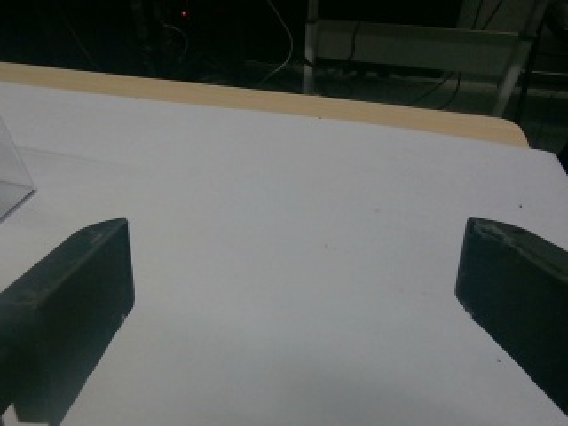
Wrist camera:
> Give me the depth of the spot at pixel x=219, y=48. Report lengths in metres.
I'd say 1.680 m.
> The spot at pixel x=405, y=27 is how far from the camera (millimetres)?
Its depth is about 1398 mm.
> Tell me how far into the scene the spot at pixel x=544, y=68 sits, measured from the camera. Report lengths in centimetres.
About 177.4 cm.
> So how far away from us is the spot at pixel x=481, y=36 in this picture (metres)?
That's 1.353 m.
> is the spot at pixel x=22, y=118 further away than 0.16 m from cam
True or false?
true
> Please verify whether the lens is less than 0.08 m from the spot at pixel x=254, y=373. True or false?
false
